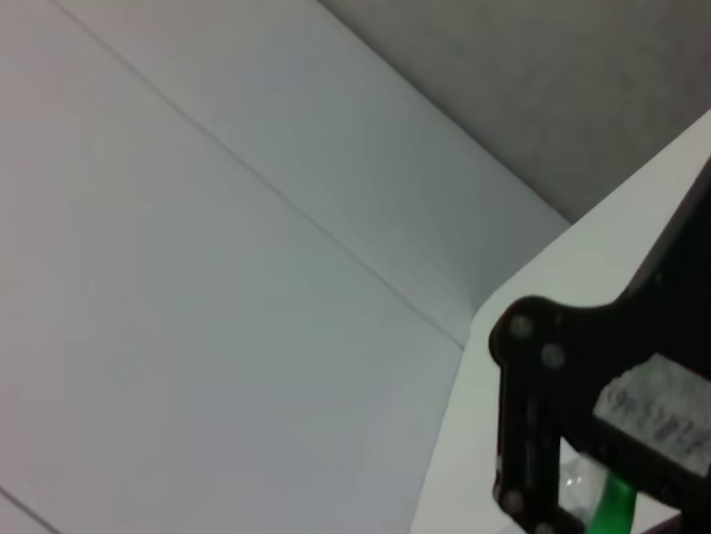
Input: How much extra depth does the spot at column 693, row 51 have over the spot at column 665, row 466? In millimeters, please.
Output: 742 mm farther.
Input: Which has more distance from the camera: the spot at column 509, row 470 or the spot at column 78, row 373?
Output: It would be the spot at column 78, row 373.
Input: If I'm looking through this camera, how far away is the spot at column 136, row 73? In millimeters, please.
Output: Its depth is about 747 mm.
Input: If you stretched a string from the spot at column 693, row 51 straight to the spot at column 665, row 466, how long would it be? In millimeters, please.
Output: The distance is about 843 mm.
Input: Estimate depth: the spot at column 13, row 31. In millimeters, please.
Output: 685 mm.
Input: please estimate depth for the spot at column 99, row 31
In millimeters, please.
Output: About 751 mm from the camera.
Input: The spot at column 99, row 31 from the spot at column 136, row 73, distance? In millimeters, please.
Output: Somewhere around 50 mm.
